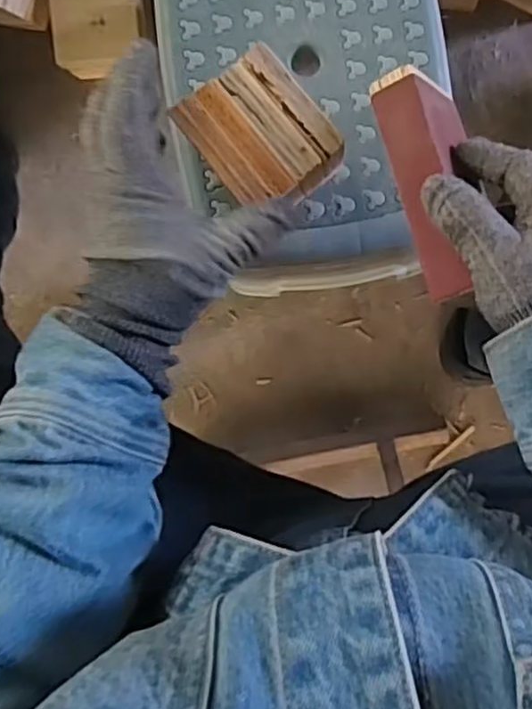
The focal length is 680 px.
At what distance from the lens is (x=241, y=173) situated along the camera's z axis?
1.412ft

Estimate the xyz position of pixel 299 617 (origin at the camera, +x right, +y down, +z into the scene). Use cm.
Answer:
(1.4, 9.5, 26.5)

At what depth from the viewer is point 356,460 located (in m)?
0.83

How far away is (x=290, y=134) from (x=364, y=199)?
4.36 inches

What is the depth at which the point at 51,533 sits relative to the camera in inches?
13.89

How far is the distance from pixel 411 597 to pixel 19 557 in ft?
0.61

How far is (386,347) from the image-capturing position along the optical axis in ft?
2.70

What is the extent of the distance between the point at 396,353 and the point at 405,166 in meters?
0.45

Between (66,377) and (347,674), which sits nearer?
(347,674)

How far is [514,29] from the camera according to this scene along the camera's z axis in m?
0.77

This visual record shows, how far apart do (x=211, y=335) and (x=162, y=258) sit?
1.541 ft

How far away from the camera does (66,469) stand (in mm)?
364

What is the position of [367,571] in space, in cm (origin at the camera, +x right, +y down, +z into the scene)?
(4.0, 8.1, 26.9)

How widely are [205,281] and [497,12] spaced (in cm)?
63.1

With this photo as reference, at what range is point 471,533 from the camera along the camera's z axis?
14.04 inches

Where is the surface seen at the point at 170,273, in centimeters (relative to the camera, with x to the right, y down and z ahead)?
(-5.1, -4.7, 38.1)

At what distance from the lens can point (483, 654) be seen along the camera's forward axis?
0.845ft

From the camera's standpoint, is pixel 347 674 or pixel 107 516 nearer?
pixel 347 674

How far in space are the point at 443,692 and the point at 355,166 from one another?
37.2cm

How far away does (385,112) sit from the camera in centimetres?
39.9

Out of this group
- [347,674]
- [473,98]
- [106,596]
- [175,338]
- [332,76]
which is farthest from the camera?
[473,98]

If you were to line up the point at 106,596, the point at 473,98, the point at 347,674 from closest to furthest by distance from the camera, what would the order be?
the point at 347,674 < the point at 106,596 < the point at 473,98
